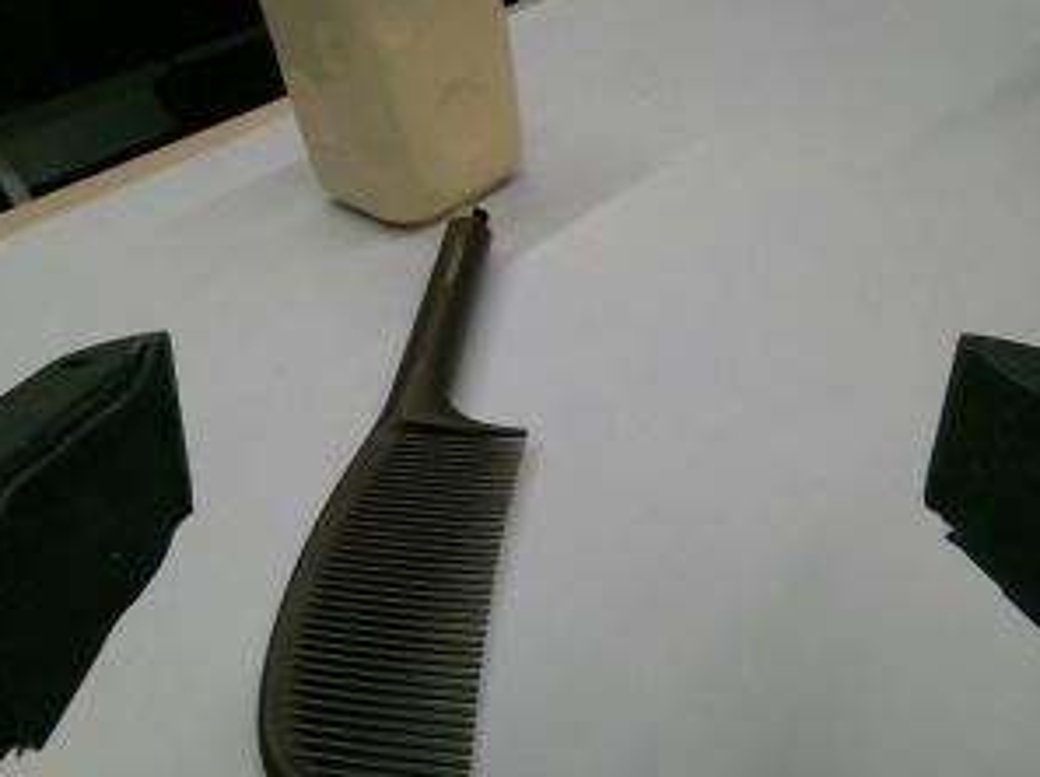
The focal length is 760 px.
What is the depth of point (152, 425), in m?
0.085
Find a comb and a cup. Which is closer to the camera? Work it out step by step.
Comb: pixel (372, 666), depth ≈ 17.0 cm
Cup: pixel (383, 5), depth ≈ 27.7 cm
Depths: 17.0 < 27.7
Closer: comb
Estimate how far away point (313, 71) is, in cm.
31.2
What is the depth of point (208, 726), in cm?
16.8
